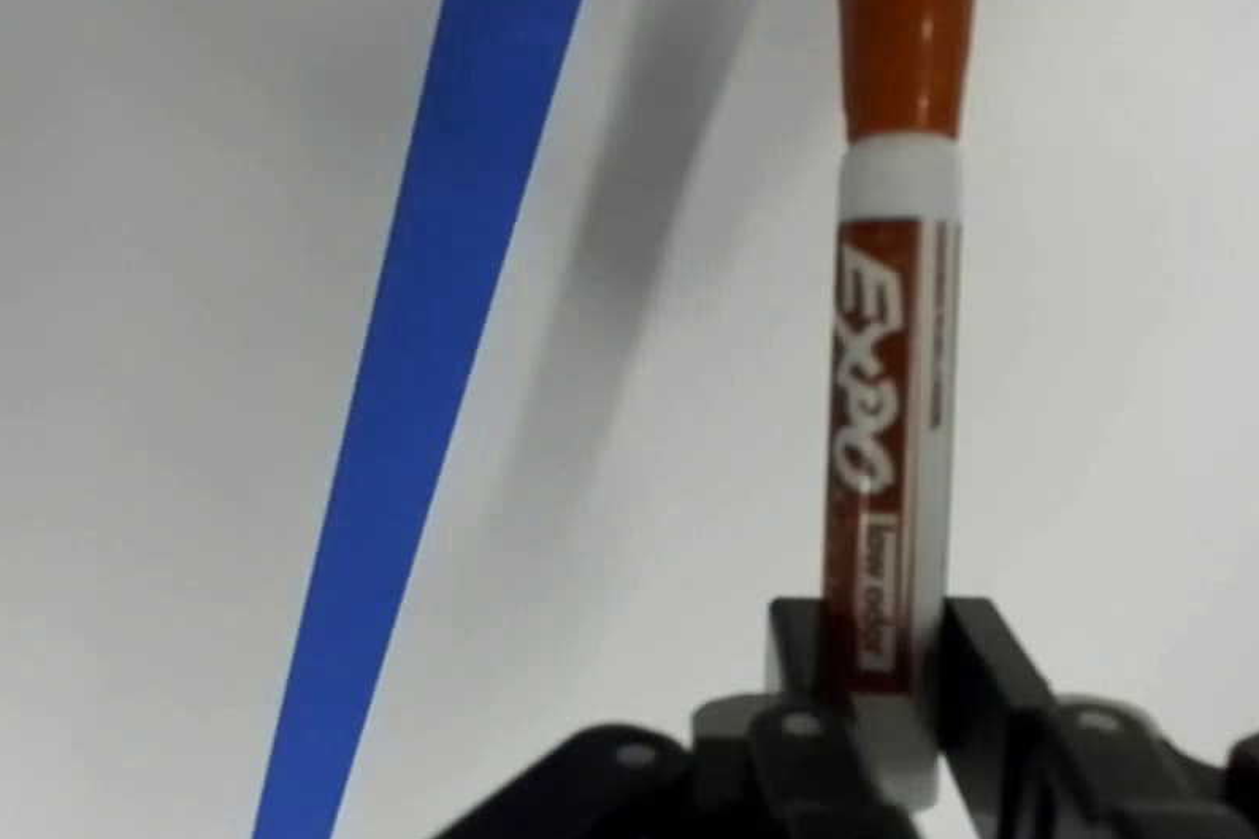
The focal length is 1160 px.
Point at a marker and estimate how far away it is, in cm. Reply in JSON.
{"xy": [904, 279], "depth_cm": 14.9}
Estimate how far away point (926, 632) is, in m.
0.157
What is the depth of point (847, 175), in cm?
15.2
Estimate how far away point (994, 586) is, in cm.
29.6
